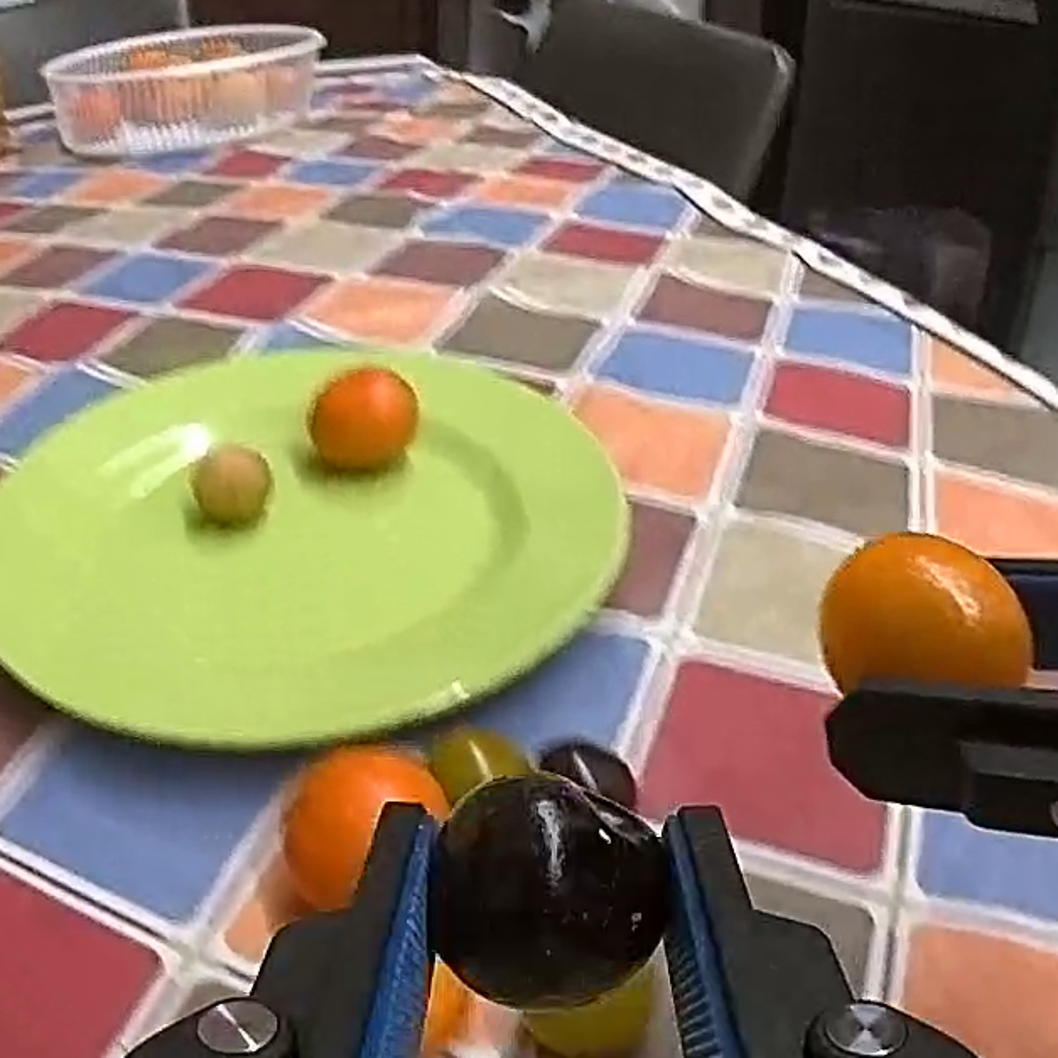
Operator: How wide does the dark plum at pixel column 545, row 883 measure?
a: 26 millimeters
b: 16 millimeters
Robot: a: 26 millimeters
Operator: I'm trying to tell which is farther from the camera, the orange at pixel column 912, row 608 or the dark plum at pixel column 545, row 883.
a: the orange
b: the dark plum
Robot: a: the orange
